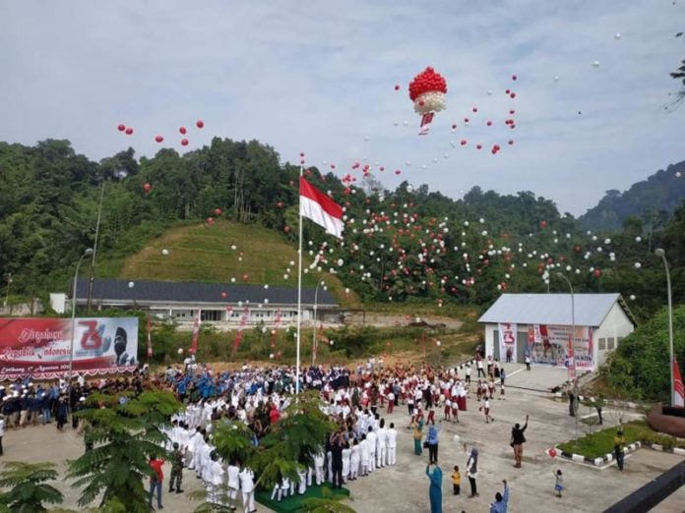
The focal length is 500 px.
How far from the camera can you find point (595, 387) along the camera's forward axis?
1022 inches

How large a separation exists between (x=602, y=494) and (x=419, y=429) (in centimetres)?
497

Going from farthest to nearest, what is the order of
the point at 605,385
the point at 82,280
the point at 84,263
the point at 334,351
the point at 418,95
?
1. the point at 84,263
2. the point at 82,280
3. the point at 334,351
4. the point at 605,385
5. the point at 418,95

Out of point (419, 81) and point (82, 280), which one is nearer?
point (419, 81)

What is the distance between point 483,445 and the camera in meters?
15.6

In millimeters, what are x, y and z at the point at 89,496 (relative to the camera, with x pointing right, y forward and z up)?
(-3038, 6016, -2885)

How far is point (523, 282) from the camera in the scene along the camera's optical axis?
60.3 metres

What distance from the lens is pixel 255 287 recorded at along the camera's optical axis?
56.1 metres

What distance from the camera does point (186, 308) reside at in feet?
156

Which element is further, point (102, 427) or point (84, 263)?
point (84, 263)

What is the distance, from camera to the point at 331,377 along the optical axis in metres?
23.3

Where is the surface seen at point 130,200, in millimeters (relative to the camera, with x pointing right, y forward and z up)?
(-31410, 74312, 8235)

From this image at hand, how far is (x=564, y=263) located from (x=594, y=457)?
58.5 meters

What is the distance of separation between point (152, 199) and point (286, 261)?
80.0 ft

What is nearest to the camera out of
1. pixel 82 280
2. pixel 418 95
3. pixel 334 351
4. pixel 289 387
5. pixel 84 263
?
pixel 418 95

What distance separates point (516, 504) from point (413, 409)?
8.50 meters

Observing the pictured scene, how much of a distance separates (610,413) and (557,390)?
455 centimetres

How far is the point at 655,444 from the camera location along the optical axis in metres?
15.8

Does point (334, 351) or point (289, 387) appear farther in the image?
point (334, 351)

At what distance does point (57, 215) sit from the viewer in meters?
72.1

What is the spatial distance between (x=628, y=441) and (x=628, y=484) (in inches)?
145

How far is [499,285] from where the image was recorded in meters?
59.8

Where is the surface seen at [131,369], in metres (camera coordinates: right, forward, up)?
(-10.81, 25.70, -5.77)
